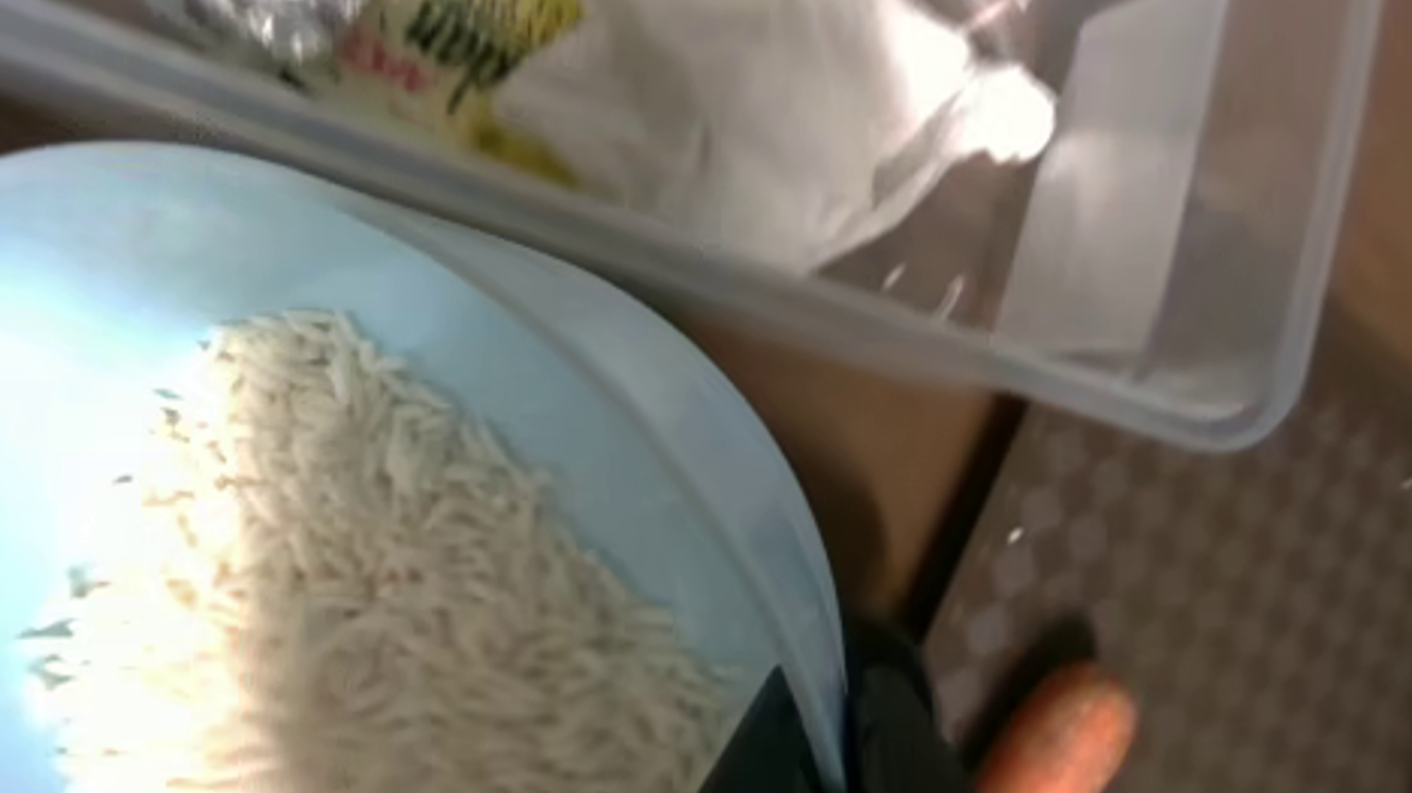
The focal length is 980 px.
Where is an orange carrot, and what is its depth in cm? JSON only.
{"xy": [1063, 746], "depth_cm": 24.8}
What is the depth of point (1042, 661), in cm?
26.9
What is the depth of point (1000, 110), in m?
0.243
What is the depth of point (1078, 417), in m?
0.276
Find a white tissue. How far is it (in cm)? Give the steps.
Pixel: (761, 97)
Edges: (587, 10), (1047, 135)
Size in pixels = √((1047 − 587)² + (135 − 10)²) = 477 px
True size ≈ 11.5 cm
Depth = focal length × true size ÷ size in pixels = 980 × 11.5 ÷ 477 = 23.6 cm
